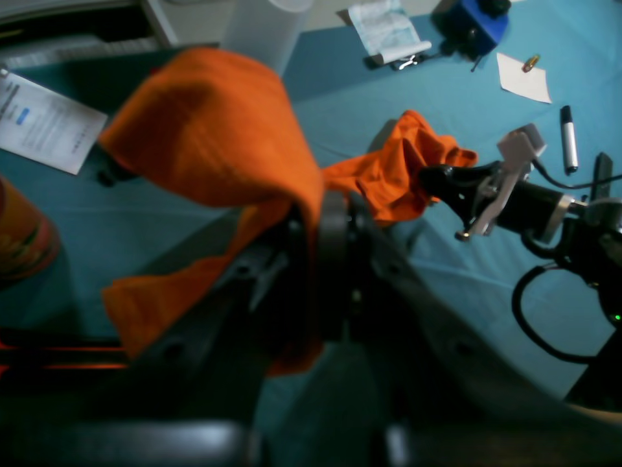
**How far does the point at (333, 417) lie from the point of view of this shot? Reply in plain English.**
I'd say 15.1 in.

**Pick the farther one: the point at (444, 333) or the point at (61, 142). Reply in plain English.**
The point at (61, 142) is farther.

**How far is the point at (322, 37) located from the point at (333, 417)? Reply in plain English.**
Close to 19.4 in.

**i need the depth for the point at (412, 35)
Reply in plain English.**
Roughly 22.2 in from the viewpoint.

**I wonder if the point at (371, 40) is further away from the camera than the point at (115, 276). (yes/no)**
Yes.

